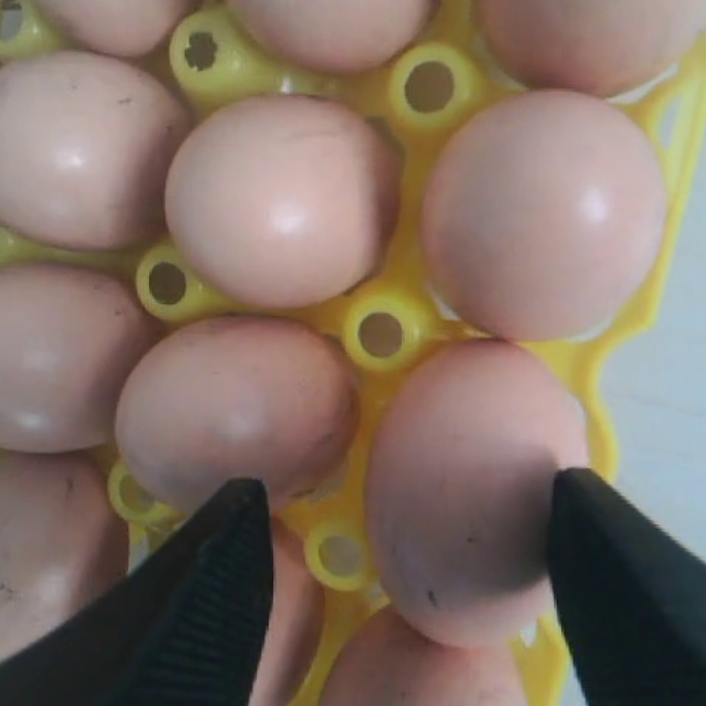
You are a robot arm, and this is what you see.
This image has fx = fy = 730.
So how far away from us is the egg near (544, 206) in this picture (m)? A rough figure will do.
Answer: About 0.11 m
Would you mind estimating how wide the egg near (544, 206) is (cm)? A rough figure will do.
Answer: About 4 cm
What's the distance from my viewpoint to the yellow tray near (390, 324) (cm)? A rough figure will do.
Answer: About 14 cm
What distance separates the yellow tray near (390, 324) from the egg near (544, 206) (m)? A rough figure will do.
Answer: About 0.04 m
